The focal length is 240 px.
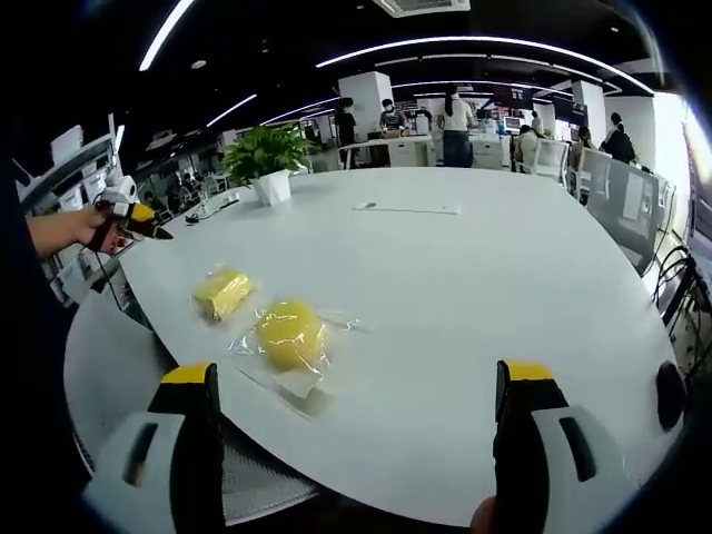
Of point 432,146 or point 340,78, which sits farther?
point 340,78

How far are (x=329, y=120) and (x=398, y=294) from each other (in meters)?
6.03

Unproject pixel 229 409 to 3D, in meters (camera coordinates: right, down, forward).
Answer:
(-0.139, 0.160, 0.188)

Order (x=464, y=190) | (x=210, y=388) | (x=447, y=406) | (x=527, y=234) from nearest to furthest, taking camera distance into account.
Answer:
1. (x=210, y=388)
2. (x=447, y=406)
3. (x=527, y=234)
4. (x=464, y=190)

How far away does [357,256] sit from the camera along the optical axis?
16.87 inches

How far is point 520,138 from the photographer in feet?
6.31

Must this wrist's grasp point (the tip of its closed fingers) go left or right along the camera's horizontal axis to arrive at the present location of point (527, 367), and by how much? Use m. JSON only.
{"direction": "right", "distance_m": 0.064}

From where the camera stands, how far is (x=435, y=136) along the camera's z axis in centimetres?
280.4

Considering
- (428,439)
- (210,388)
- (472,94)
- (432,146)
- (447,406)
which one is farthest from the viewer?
(472,94)

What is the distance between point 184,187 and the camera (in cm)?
450.6

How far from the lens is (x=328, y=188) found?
3.161 ft

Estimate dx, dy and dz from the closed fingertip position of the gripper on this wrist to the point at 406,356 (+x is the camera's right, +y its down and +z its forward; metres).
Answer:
(0.040, 0.044, 0.103)

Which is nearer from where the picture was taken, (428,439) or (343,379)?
(428,439)

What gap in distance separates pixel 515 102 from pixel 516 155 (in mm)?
831

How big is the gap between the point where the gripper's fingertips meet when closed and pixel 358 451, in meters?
0.10

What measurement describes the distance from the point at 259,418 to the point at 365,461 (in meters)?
0.11

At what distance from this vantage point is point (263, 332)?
0.795 ft

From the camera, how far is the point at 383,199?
0.70 meters

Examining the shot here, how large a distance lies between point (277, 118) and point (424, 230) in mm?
6580

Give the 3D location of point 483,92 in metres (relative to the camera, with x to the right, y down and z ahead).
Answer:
(3.234, -4.381, 4.206)

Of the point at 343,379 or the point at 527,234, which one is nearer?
the point at 343,379

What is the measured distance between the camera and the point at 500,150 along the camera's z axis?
2.37 meters

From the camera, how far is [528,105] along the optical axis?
1886 millimetres

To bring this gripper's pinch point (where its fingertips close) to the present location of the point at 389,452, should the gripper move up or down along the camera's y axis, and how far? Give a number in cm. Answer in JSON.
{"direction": "down", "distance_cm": 10.1}

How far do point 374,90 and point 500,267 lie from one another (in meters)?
5.66

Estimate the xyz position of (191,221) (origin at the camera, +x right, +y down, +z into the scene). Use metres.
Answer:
(-0.876, -0.215, 0.999)

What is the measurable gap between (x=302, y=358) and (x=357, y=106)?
5869mm
